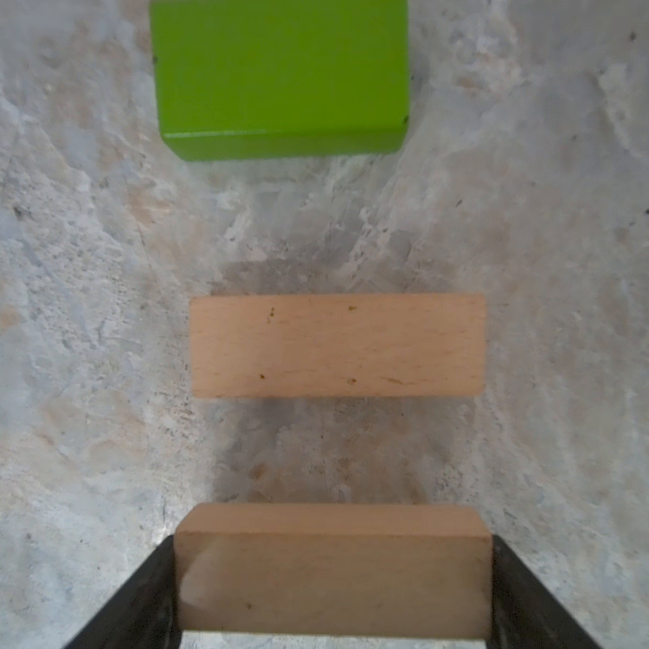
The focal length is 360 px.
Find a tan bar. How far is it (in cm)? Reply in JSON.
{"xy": [333, 561], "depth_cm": 8.5}
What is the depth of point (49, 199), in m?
0.103
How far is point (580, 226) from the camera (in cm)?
10.4
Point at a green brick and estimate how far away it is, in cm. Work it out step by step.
Position in the image: (282, 72)
Edge pixels: (154, 79), (409, 79)
Apparent span = 409 - 154 = 255 px
Physical span ≈ 6.0 cm
Depth = focal length * physical span / apparent span = 360 * 6.0 / 255 = 8.5 cm
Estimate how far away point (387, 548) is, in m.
0.084
